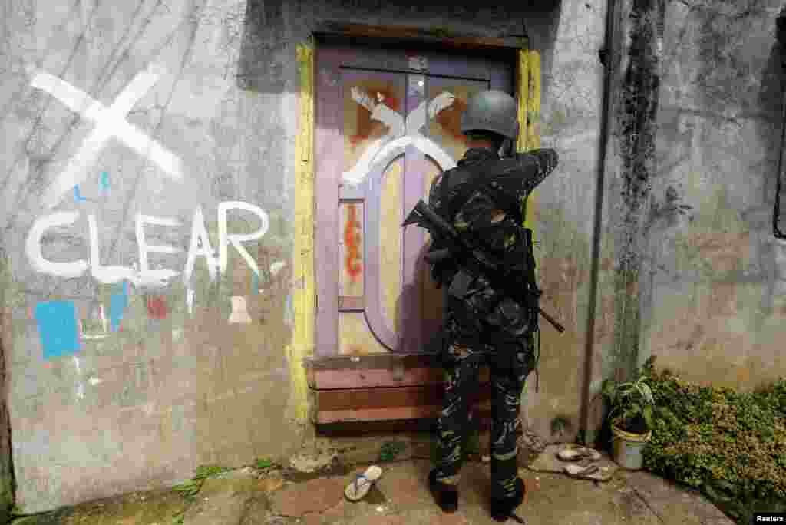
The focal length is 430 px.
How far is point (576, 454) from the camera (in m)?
2.838
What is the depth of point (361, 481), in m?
2.445
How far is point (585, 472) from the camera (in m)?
2.684
